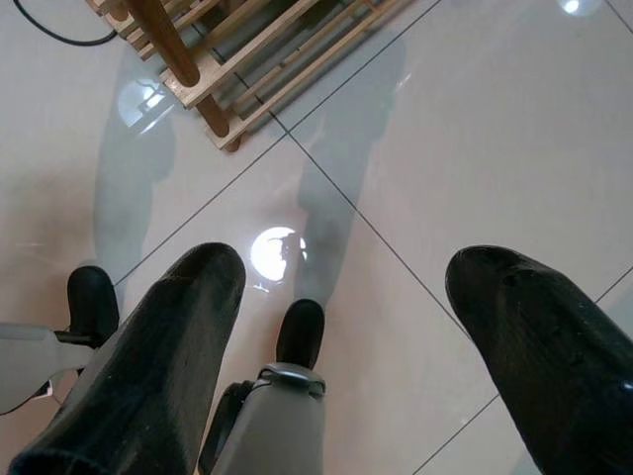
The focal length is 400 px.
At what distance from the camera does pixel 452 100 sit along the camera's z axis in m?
0.675

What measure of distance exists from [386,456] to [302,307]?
291mm

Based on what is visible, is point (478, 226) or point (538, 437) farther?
point (478, 226)

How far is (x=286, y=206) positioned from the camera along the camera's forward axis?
0.689 meters

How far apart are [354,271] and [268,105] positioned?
0.306 meters

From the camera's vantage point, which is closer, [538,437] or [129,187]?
[538,437]

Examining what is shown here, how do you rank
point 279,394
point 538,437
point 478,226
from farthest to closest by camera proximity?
point 478,226, point 279,394, point 538,437

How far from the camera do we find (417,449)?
0.666 meters

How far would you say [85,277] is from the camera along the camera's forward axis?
65.9 centimetres

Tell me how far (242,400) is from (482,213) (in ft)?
1.730

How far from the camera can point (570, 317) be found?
6.4cm

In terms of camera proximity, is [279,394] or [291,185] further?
[291,185]

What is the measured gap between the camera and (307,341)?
0.645 meters

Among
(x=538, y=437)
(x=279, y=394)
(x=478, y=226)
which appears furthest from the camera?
(x=478, y=226)

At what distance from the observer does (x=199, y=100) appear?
441 mm

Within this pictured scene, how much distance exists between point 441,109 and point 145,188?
524 millimetres

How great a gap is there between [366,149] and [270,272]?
0.268 meters

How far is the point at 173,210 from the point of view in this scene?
2.221ft

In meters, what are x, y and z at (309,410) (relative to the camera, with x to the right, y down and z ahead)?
(-0.004, 0.128, 0.283)

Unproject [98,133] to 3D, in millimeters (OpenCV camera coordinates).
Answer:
(-371, -170, 676)

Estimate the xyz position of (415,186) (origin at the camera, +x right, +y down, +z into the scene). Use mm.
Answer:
(172, -78, 672)

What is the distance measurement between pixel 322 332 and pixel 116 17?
1.895ft

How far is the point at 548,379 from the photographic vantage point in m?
0.066
